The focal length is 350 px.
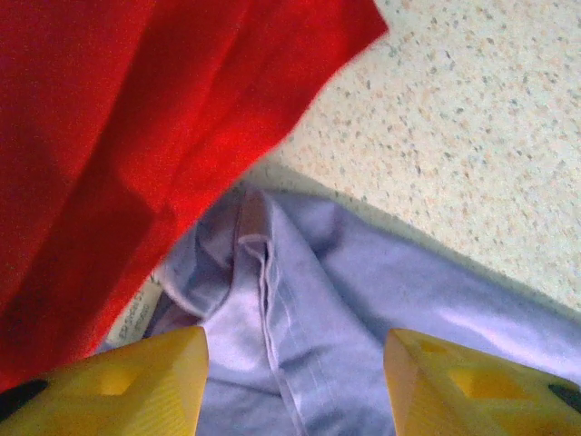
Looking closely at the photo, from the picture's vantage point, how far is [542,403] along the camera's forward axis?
57mm

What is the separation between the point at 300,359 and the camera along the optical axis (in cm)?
18.7

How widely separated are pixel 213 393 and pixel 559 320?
0.807 feet

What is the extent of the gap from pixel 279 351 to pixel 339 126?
120mm

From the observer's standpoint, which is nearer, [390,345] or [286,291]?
[390,345]

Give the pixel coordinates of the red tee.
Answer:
(110, 136)

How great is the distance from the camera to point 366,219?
20.1 centimetres

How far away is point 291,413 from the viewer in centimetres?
19.3

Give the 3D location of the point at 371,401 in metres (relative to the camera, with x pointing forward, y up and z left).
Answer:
(0.204, -0.107, -0.047)

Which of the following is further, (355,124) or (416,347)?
(355,124)

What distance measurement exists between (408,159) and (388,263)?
0.062 meters

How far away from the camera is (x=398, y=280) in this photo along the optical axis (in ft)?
0.704

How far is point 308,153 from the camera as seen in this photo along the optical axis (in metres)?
0.184

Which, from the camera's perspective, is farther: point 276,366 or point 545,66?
point 545,66

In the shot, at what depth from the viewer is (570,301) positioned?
0.840 feet

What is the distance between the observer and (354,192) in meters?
0.196

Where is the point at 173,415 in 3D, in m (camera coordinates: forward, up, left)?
(0.070, -0.040, 0.023)

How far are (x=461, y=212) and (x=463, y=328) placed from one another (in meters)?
0.077
